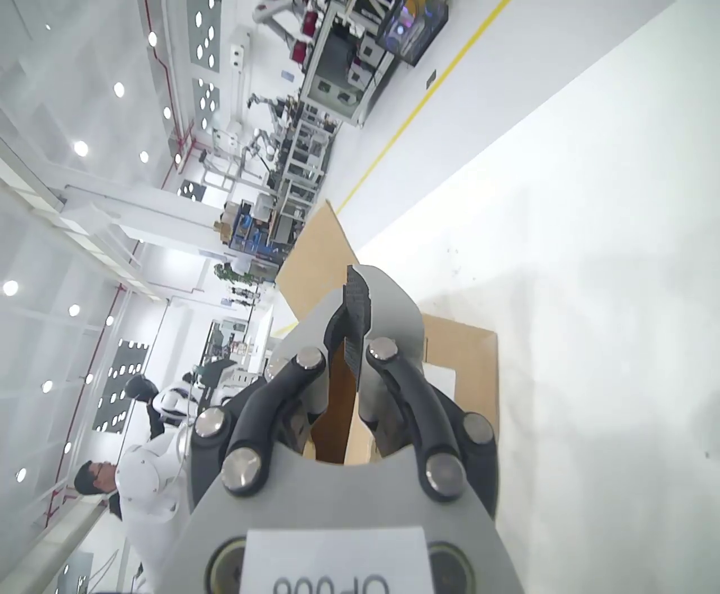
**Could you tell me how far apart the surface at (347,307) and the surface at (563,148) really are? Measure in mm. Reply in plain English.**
approx 331 mm

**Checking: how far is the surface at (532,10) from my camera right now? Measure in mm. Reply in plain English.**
The depth is 1148 mm.

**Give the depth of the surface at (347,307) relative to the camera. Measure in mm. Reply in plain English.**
It's about 114 mm away.

